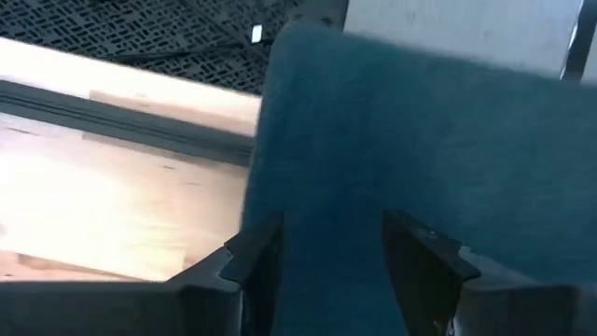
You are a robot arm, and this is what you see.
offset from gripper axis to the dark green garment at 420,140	Right by 45 millimetres; up by 18 millimetres.
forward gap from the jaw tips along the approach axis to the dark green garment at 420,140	43 millimetres.
